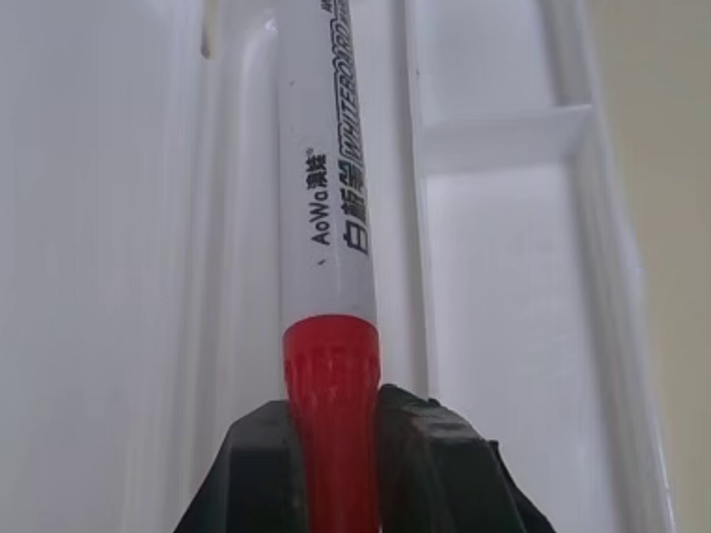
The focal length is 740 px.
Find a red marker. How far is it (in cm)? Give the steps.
Pixel: (323, 248)
Edges: (280, 243), (368, 241)
Span in the image = sqrt((368 - 280)^2 + (243 - 241)^2) = 88 px
Physical span: about 1.3 cm
Distance = focal length * physical span / span in the image = 740 * 1.3 / 88 = 10.9 cm
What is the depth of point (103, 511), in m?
0.14
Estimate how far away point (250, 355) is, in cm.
16.6
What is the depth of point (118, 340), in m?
0.15
